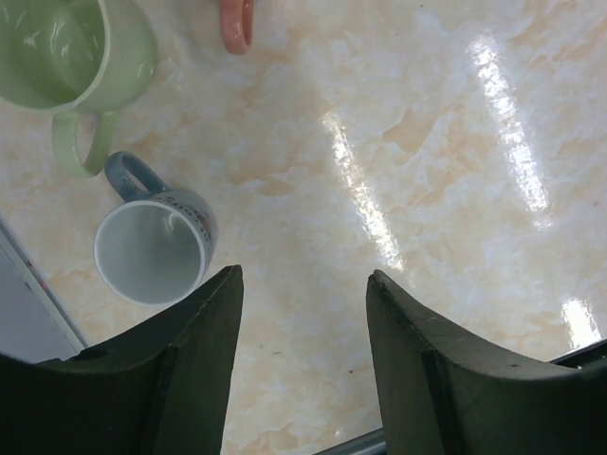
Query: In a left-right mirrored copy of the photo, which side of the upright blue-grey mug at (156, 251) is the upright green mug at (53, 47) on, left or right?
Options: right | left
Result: right
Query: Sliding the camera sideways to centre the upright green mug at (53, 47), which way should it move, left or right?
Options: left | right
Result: left
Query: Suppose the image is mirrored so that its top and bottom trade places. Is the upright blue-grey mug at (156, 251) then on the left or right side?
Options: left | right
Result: left
